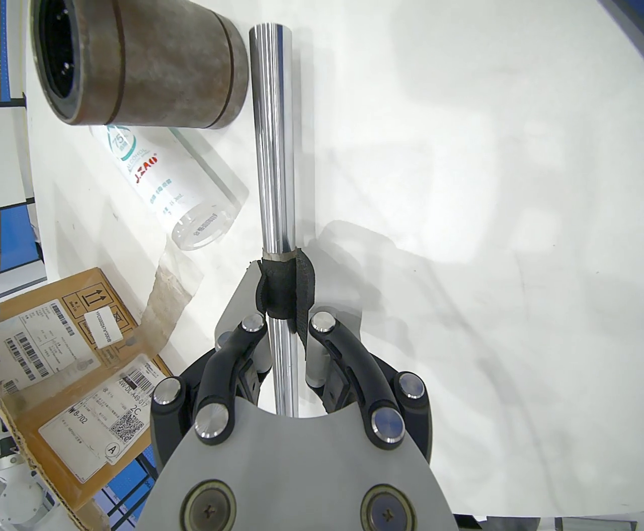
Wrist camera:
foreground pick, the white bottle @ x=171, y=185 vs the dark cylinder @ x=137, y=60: the dark cylinder
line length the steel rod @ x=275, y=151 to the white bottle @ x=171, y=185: 61 mm
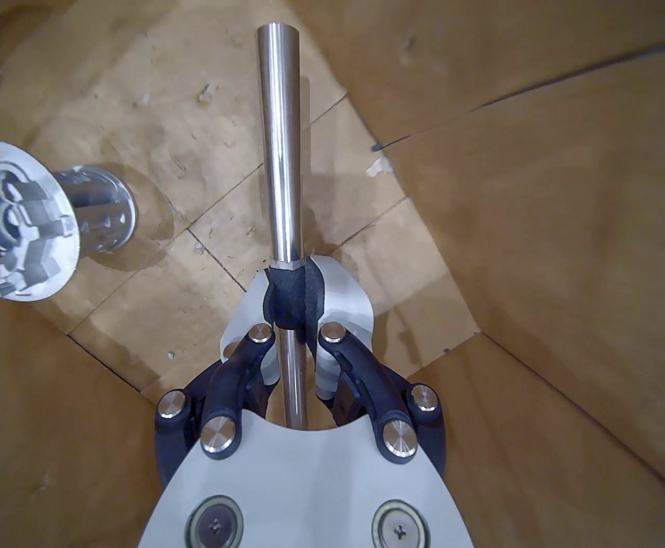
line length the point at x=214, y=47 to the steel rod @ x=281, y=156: 73 mm
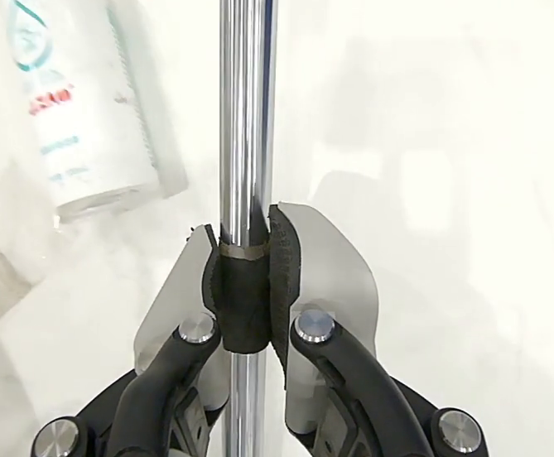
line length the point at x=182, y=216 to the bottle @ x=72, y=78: 66 mm
